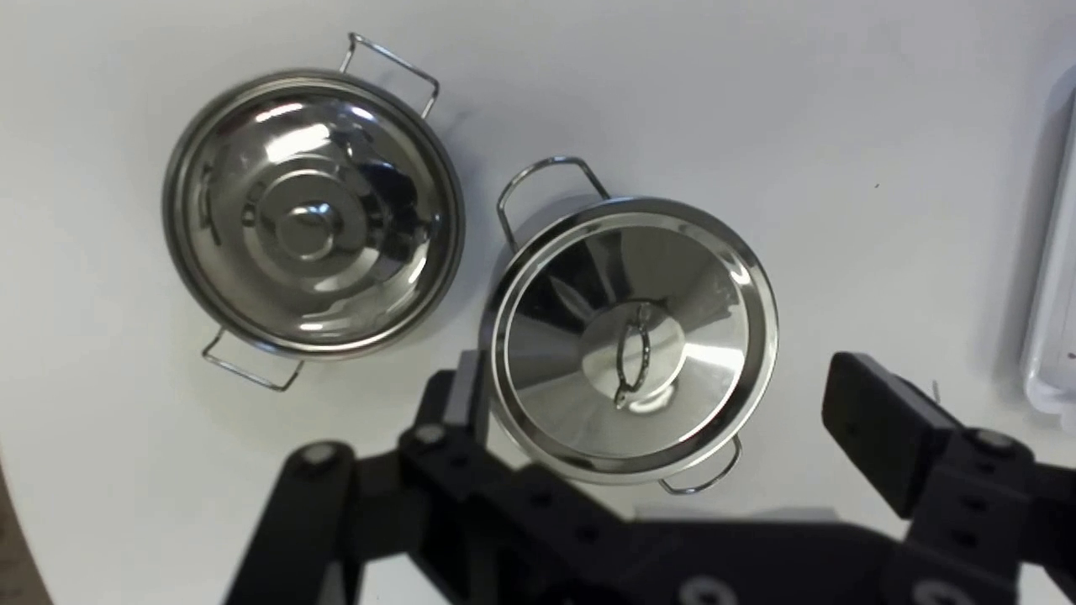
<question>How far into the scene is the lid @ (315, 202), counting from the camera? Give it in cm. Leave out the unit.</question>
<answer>20.8</answer>
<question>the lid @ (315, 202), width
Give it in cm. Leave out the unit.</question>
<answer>10.2</answer>
